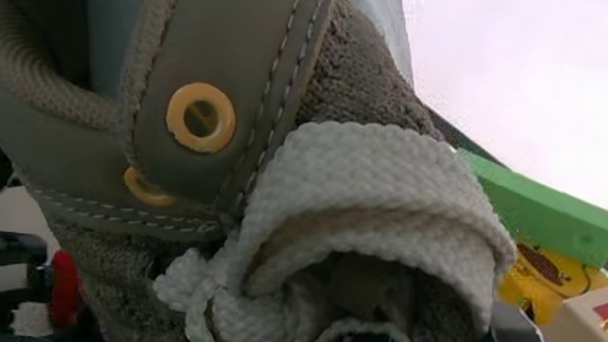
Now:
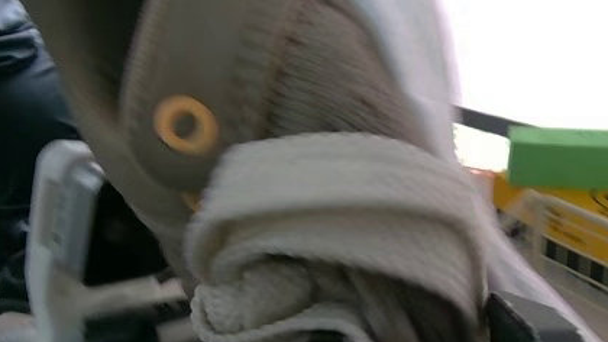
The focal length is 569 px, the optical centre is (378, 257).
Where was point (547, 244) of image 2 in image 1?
hidden
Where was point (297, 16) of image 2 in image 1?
moved
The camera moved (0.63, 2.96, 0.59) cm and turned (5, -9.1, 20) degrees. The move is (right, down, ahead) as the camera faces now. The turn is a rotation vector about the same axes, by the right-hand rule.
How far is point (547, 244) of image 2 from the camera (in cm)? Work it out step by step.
Match in image 1: hidden, so can't triangulate
Depth ≈ 57.8 cm
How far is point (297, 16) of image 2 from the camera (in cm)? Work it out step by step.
Match in image 1: it moved, so can't triangulate
Depth ≈ 8.7 cm
